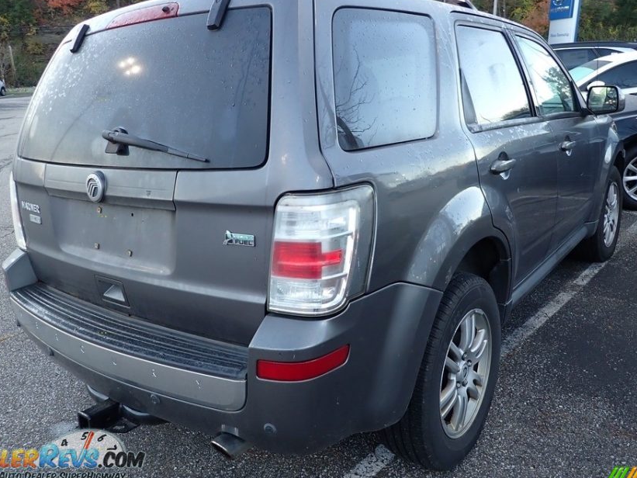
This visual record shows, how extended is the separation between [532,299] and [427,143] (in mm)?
2393

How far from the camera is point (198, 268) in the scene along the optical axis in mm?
1754

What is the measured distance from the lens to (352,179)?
5.30ft

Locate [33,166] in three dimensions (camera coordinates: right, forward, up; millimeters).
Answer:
(-1228, 2239, 313)

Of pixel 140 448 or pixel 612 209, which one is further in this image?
pixel 612 209

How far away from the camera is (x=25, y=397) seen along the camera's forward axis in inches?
110

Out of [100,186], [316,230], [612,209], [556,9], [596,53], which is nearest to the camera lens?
[316,230]

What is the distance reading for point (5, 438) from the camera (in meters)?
2.49

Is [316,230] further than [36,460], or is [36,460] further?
[36,460]

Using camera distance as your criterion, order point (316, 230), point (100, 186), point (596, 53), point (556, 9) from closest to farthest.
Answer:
point (316, 230) < point (100, 186) < point (596, 53) < point (556, 9)

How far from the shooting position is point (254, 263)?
64.4 inches

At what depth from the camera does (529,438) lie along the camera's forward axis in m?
2.43

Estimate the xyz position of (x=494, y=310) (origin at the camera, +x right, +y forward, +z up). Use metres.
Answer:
(0.79, 2.37, -0.32)

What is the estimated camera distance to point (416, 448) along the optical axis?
2.06m

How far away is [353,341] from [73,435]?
166cm

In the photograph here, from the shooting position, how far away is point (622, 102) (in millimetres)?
3807

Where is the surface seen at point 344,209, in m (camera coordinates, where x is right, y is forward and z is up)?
(0.08, 1.58, 0.09)

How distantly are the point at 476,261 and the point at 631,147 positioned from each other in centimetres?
479

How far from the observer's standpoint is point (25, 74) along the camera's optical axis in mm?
53898

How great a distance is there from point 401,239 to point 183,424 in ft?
3.23

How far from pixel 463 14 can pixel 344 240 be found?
5.07 feet

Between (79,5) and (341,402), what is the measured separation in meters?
70.1

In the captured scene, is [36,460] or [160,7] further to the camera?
[36,460]
